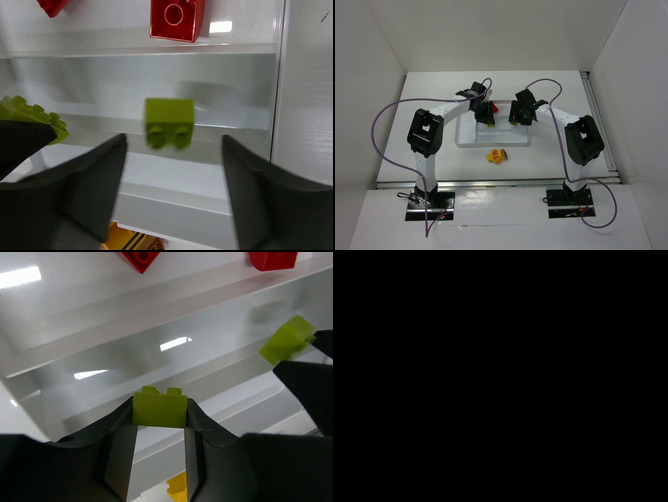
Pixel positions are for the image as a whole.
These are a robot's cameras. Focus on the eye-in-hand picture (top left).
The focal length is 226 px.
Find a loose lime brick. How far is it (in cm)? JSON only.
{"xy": [169, 121], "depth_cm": 13.7}
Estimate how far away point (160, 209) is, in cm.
23.2
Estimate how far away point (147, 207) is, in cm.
23.5
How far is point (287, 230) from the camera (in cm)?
6.0
